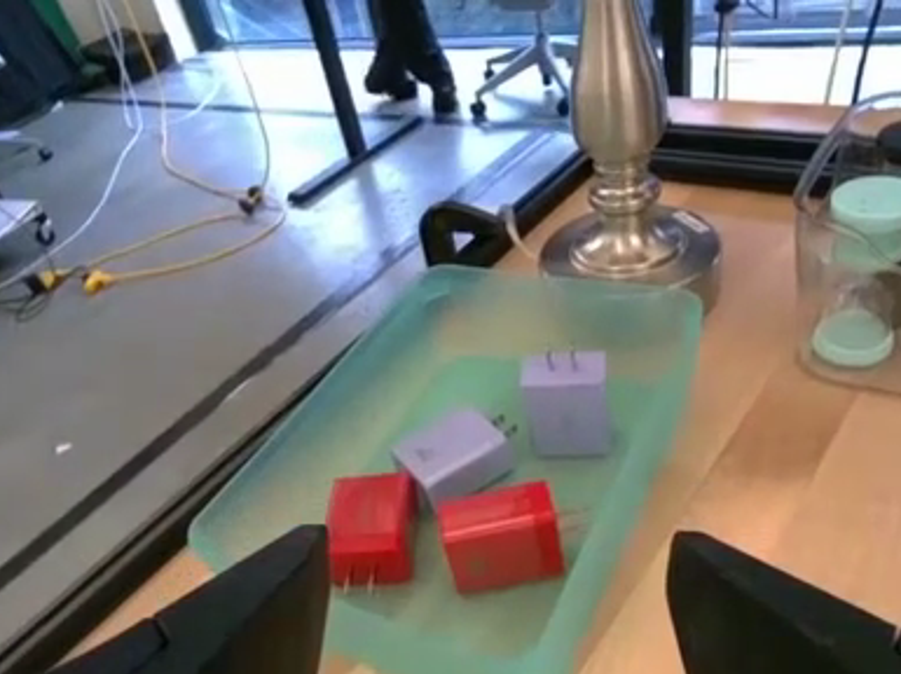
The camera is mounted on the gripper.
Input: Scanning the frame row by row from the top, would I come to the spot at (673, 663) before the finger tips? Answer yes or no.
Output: no
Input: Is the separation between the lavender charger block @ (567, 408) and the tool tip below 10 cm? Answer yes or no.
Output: no
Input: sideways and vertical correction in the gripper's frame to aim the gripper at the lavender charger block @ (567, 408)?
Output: 6.6 cm right; 7.6 cm down
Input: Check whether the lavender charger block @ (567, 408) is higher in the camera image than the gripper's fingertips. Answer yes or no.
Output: yes
